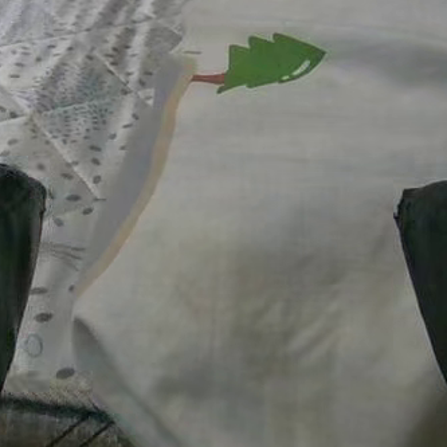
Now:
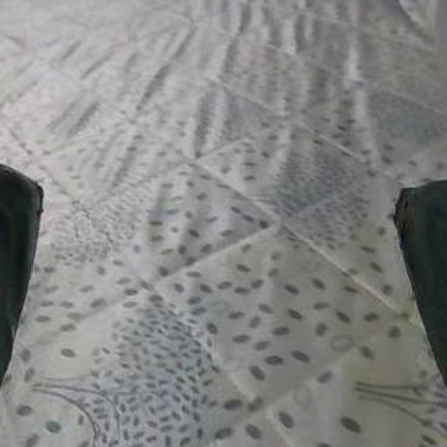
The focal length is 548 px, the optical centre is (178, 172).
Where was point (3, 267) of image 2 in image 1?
on the gripper
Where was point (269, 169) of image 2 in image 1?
[35, 72]
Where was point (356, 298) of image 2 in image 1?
[68, 183]
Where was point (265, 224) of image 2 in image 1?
[14, 115]
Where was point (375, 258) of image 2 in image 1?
[98, 155]
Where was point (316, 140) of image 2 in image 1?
[88, 55]
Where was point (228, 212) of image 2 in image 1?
out of view
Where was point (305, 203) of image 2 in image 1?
[57, 104]
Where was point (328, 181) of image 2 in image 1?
[84, 91]
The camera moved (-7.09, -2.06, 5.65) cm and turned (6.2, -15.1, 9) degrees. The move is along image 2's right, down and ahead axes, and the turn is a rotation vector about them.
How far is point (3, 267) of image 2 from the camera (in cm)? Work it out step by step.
Same point in image 1: it moves with the camera, so can't triangulate
Depth by eye ≈ 8.0 cm
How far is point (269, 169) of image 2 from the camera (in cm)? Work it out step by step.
Same point in image 1: (35, 72)
Lens distortion: small
Corrected for the turn = (35, 72) rotated by (-6.2, 15.1, -9) degrees = (174, 146)
Disparity in x = 174 - 269 = -95 px
Pixels from centre = 174 - 178 = -4 px
Depth = (focal length · move right - pixels from centre · move ahead) / disparity = (548 · (-7.09) - (-4) · 5.65) / (-95) = (-3885.32 - (-22.6)) / (-95) = -3862.72 / (-95) = 40.7 cm
